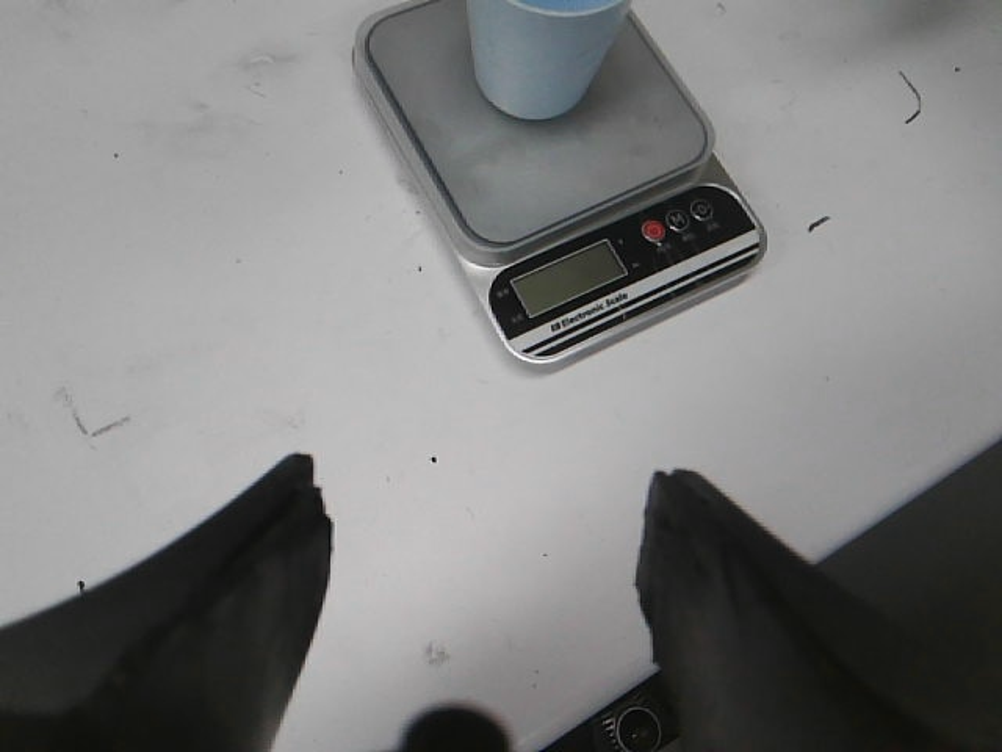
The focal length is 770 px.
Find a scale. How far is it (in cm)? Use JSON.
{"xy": [592, 220], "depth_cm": 36.8}
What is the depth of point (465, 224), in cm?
35.2
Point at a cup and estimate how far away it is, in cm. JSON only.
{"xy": [540, 50], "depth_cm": 31.6}
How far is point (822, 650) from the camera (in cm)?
7.4
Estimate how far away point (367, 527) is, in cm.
33.6
